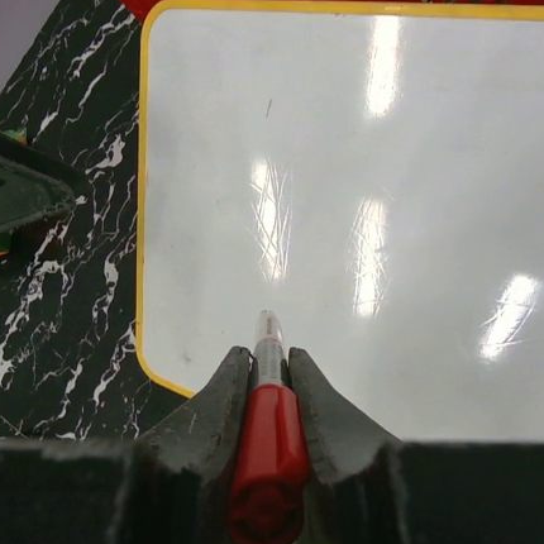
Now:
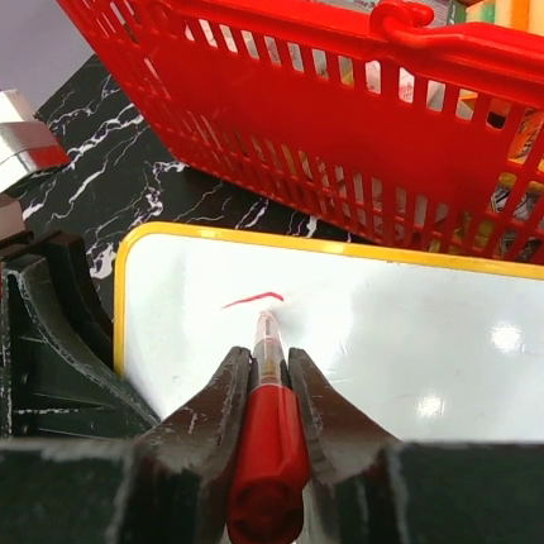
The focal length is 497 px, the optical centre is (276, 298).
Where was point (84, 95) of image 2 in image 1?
[79, 7]
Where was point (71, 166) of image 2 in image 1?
[76, 74]
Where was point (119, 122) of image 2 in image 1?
[113, 25]
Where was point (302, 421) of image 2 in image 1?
on the gripper
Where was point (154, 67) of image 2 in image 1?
out of view
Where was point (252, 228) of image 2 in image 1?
hidden
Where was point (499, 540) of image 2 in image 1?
on the gripper
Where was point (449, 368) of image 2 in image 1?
[372, 141]
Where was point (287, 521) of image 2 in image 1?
on the gripper
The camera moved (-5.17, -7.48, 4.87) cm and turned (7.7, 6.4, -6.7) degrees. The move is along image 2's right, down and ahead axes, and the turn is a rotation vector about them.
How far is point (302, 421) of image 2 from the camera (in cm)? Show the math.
Same point in image 1: it moves with the camera, so can't triangulate
Depth by eye ~ 9.3 cm
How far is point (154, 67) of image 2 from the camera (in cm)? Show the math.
Same point in image 1: out of view, so can't triangulate
Depth by eye ~ 36.6 cm
